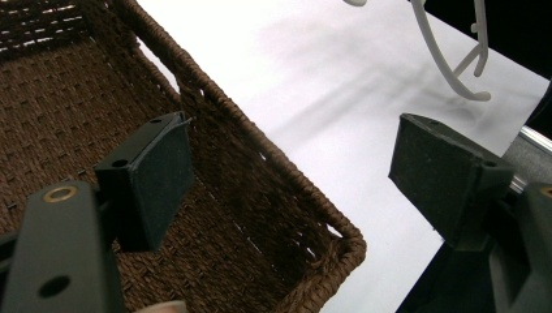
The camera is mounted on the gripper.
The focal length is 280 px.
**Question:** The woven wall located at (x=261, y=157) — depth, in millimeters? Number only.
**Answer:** 150

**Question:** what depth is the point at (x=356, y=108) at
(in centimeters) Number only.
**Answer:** 34.7

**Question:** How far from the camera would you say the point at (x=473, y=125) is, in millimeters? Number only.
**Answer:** 370

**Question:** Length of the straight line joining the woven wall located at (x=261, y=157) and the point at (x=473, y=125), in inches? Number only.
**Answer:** 13.8

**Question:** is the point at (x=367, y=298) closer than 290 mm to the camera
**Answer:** yes

